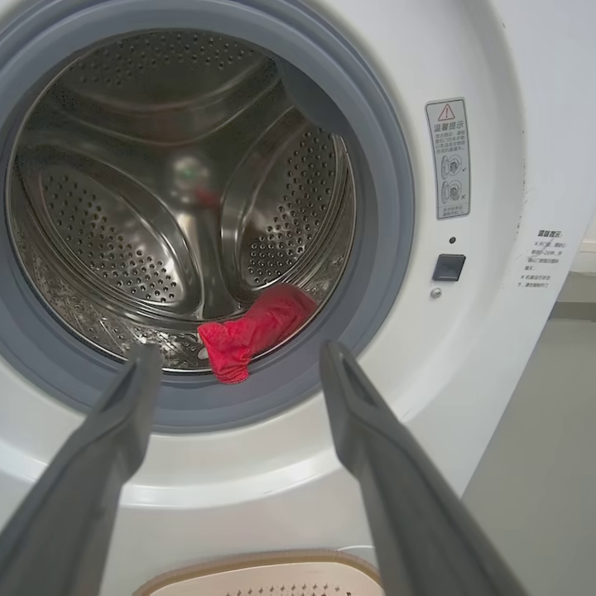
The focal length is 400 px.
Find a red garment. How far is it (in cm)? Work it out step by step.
Position in the image: (237, 338)
Endpoints: (209, 359), (313, 302)
Size in pixels = sqrt((313 - 209)^2 + (359 - 302)^2) = 119 px
True size: about 11.5 cm
Distance = focal length * true size / size in pixels = 400 * 11.5 / 119 = 38.7 cm
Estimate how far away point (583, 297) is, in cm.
126.9
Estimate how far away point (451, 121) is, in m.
0.259
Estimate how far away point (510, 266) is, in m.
0.296
